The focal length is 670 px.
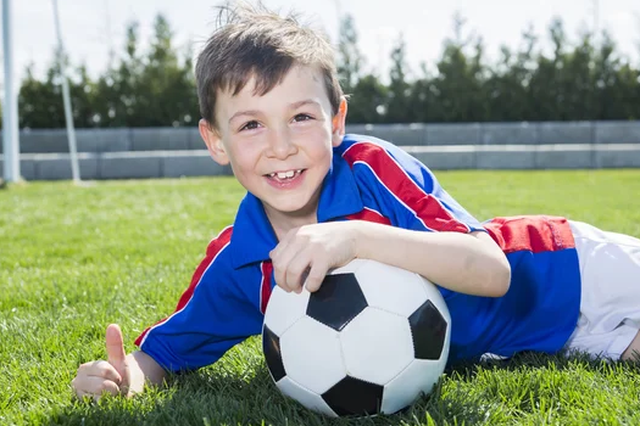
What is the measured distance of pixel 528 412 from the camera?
1.86 metres

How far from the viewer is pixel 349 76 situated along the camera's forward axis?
67.5 ft

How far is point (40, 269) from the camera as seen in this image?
4409mm

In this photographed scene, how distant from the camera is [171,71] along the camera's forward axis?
20018 mm

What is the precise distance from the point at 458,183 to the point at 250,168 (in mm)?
9276

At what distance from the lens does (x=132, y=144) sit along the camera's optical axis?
1828 cm

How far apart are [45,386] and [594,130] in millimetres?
17763

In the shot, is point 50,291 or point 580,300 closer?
point 580,300

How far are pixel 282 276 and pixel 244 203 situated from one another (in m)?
0.56

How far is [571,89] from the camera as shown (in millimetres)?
20107

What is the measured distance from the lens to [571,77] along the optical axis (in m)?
20.0

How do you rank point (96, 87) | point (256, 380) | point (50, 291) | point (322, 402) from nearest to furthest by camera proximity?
point (322, 402) < point (256, 380) < point (50, 291) < point (96, 87)

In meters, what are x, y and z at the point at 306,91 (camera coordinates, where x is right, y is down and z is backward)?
(-0.04, -0.37, -2.04)

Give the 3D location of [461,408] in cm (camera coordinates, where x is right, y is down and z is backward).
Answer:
(38, 53, -182)

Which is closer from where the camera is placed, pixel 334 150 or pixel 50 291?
pixel 334 150

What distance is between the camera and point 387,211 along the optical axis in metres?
2.09

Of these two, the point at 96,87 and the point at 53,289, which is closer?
the point at 53,289

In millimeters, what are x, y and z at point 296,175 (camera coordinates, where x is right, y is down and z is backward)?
(-71, -114, -2065)

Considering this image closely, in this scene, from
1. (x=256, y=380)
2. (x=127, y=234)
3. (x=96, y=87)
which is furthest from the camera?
(x=96, y=87)

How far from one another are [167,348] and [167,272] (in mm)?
1801

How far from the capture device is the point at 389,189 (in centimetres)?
209

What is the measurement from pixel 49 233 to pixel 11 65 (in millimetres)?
7549

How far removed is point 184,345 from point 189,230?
3664mm
